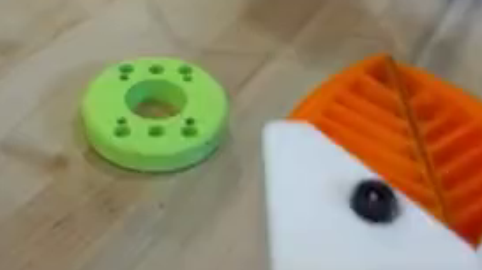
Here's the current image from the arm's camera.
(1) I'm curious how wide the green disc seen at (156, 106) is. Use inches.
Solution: About 3.4in.
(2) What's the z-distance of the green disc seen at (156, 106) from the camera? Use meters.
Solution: About 0.415m.
